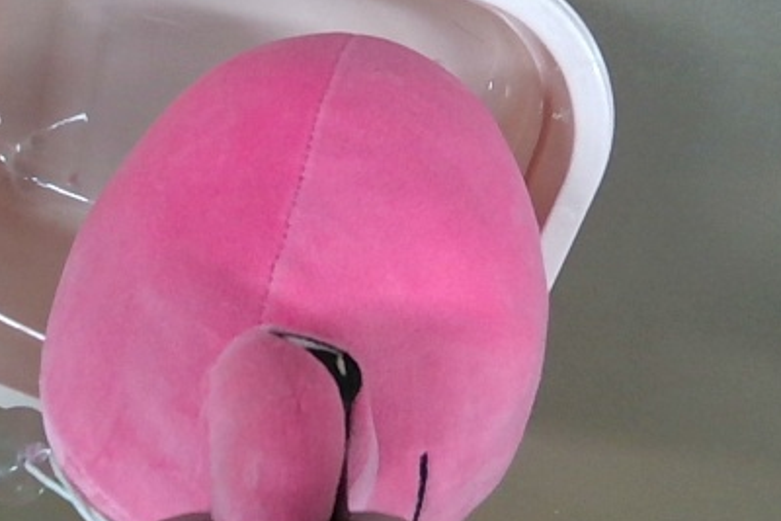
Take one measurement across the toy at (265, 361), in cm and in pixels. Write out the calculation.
Real size ~ 13.4 cm
Opposite edges: (104, 514), (501, 139)
Size in the image = sqrt((501 - 104)**2 + (514 - 139)**2) = 546 px
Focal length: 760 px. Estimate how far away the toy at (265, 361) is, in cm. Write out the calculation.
Distance from the camera = focal length * real size / size in the image = 760 * 13.4 / 546 = 18.7 cm
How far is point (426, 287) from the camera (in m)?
0.174
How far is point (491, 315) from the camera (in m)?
0.179
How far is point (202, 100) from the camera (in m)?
0.204
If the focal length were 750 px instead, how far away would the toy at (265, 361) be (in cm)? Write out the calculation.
Distance from the camera = focal length * real size / size in the image = 750 * 13.4 / 546 = 18.4 cm
